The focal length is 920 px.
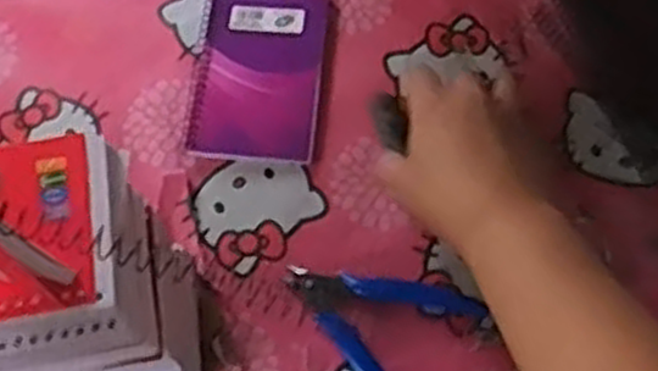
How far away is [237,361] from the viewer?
552 millimetres

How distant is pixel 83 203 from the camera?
1.326 ft

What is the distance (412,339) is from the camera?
552 mm

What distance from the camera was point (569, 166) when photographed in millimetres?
585

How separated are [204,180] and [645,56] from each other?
1.001ft

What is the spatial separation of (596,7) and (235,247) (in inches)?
11.61

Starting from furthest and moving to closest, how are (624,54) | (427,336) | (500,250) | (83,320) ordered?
1. (624,54)
2. (427,336)
3. (500,250)
4. (83,320)

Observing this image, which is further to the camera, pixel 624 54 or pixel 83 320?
pixel 624 54

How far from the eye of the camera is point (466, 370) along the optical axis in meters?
0.54

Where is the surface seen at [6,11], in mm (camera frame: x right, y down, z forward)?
(-225, -122, 672)

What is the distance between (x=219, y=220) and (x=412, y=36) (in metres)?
0.18

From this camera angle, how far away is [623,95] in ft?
1.97

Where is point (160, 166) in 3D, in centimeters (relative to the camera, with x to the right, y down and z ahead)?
(-10.8, -1.2, 60.8)

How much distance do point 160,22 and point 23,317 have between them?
0.32m

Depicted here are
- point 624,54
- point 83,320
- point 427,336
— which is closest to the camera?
point 83,320

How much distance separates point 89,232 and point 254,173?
21.1 cm

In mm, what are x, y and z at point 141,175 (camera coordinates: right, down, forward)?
(-120, -7, 609)

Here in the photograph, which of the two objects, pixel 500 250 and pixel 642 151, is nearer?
pixel 500 250

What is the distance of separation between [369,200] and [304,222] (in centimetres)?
4.4

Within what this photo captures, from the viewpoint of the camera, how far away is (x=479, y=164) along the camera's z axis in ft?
1.54

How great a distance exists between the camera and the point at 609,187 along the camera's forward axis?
0.58m

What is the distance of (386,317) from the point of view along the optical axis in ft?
1.84

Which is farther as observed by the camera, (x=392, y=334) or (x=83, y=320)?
(x=392, y=334)
